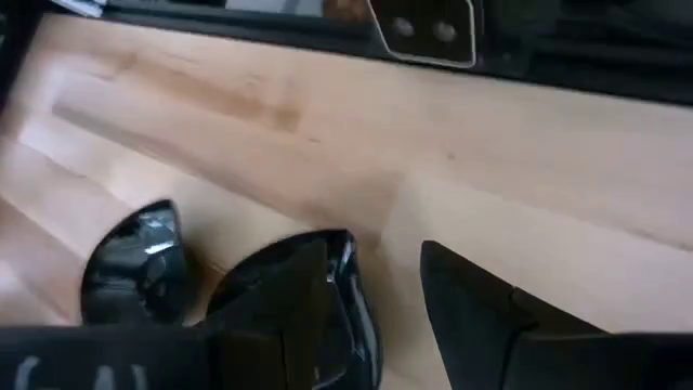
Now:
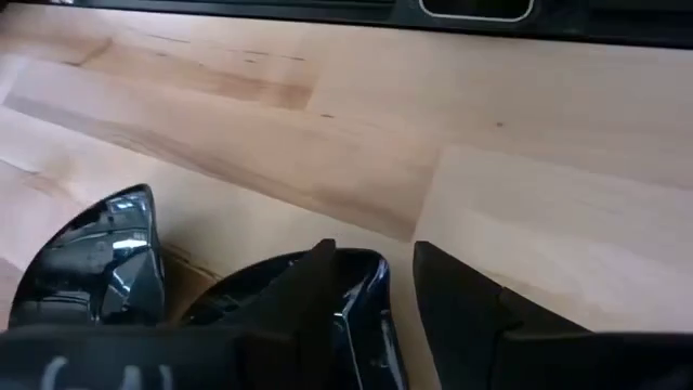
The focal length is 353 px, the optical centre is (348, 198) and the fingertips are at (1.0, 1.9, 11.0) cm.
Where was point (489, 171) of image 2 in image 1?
[440, 196]
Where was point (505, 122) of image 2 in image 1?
[455, 154]
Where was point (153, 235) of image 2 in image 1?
[177, 241]
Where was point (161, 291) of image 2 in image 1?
[188, 281]
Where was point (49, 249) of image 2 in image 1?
[101, 251]
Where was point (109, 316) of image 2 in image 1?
[150, 301]
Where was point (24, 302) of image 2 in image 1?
[91, 287]
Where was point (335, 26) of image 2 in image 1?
[322, 54]
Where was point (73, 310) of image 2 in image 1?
[123, 295]
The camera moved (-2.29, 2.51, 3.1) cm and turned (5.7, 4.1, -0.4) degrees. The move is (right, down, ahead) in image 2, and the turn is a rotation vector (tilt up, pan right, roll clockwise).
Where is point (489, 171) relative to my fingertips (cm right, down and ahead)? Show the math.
Same point in image 1: (440, 196)
Lens distortion: small
With the camera's turn undone = (440, 196) rotated by (-5.7, -4.1, 0.4) degrees = (414, 232)
Parallax in x = 414 - 489 = -75 px
Pixels from centre = 414 - 348 = 66 px
Depth = (focal length * move right - pixels from centre * move ahead) / parallax = (353 * (-2.29) - 66 * 3.1) / (-75) = (-808.37 - 204.6) / (-75) = -1012.97 / (-75) = 13.5 cm
Right of the camera = (x - centre x) * depth / focal length = (489 - 348) * 13.5 / 353 = 5.4 cm
Down from the camera = (y - centre y) * depth / focal length = (171 - 198) * 13.5 / 353 = -1.0 cm
Offset = (right, down, depth) - fingertips = (5.4, -1.0, 13.5) - (1.0, 1.9, 11.0) = (4.4, -2.9, 2.5) cm
Would closing now pinch that exact spot? no
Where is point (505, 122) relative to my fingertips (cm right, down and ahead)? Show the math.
Same point in image 1: (455, 154)
Lens distortion: small
With the camera's turn undone = (455, 154) rotated by (-5.7, -4.1, 0.4) degrees = (427, 190)
Parallax in x = 427 - 505 = -78 px
Pixels from centre = 427 - 348 = 79 px
Depth = (focal length * move right - pixels from centre * move ahead) / parallax = (353 * (-2.29) - 79 * 3.1) / (-78) = (-808.37 - 244.9) / (-78) = -1053.27 / (-78) = 13.5 cm
Right of the camera = (x - centre x) * depth / focal length = (505 - 348) * 13.5 / 353 = 6.0 cm
Down from the camera = (y - centre y) * depth / focal length = (122 - 198) * 13.5 / 353 = -2.9 cm
Offset = (right, down, depth) - fingertips = (6.0, -2.9, 13.5) - (1.0, 1.9, 11.0) = (5.0, -4.8, 2.5) cm
Would closing now pinch that exact spot? no
